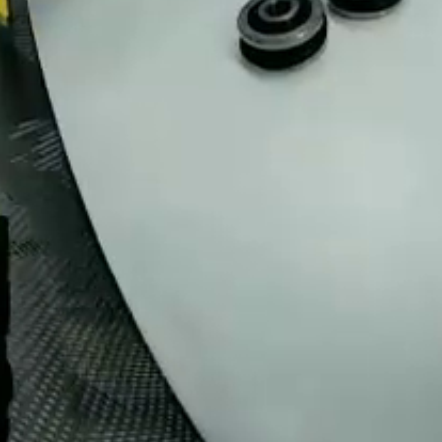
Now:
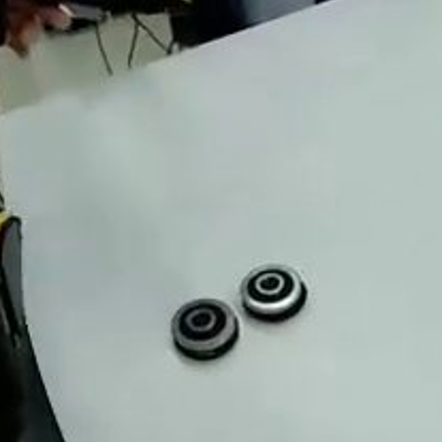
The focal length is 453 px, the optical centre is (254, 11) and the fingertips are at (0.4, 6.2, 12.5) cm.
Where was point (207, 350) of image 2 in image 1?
[282, 49]
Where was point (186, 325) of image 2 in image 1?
[259, 17]
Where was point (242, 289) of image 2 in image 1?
out of view
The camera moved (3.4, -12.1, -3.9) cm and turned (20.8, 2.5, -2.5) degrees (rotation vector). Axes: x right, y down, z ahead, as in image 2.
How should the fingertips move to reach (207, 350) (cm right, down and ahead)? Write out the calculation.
Match in image 1: (282, 49)
Lens distortion: too large to triangulate
Depth ≈ 21.7 cm
Right of the camera ≈ -2.9 cm
Down from the camera ≈ 20.5 cm
Offset = (right, down, depth) - fingertips = (-2.9, 20.5, 21.7) - (0.4, 6.2, 12.5) = (-3.3, 14.3, 9.2) cm
Between the fingers? no
